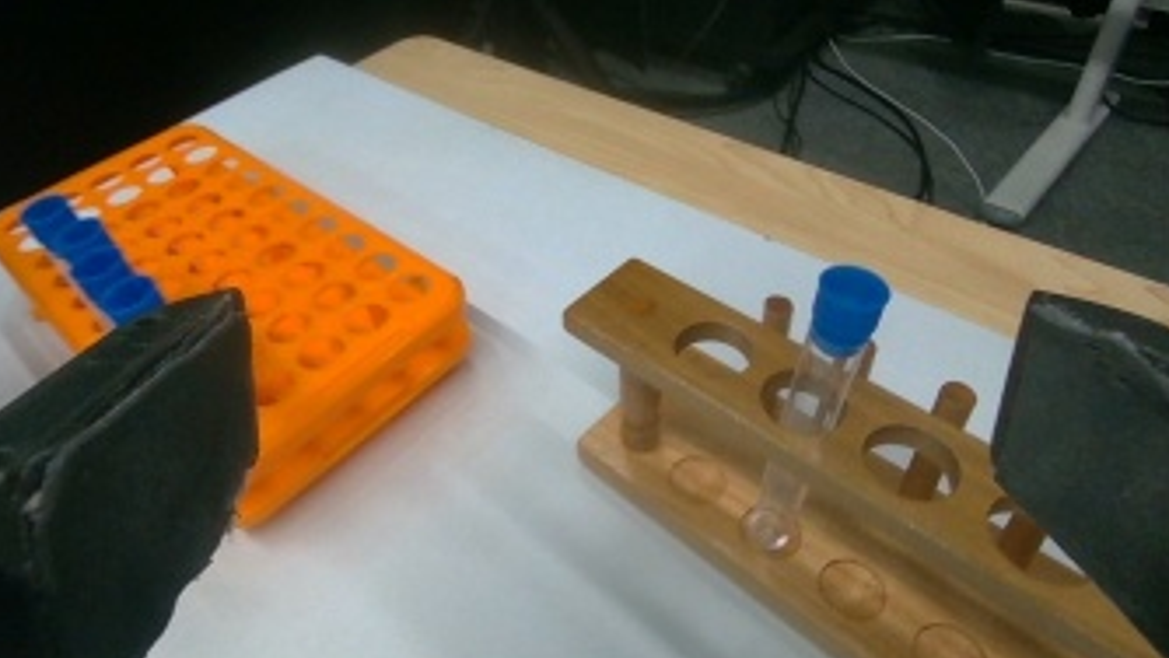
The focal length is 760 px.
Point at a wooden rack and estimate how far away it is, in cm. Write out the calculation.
Pixel: (918, 582)
Edges: (787, 620), (964, 390)
Size in pixels = √((964 − 787)² + (620 − 390)²) = 290 px
Actual size ≈ 9.0 cm
Depth = focal length × actual size ÷ size in pixels = 760 × 9.0 ÷ 290 = 23.6 cm
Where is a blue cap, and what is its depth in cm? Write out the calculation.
Pixel: (852, 295)
Edges: (825, 348), (864, 270)
Size in pixels = √((864 − 825)² + (348 − 270)²) = 87 px
Actual size ≈ 2.1 cm
Depth = focal length × actual size ÷ size in pixels = 760 × 2.1 ÷ 87 = 18.3 cm
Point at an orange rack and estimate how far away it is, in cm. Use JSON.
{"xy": [208, 215], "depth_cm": 36.8}
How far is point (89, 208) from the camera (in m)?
0.39
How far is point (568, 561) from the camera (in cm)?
26.9
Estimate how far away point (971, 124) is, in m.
1.54
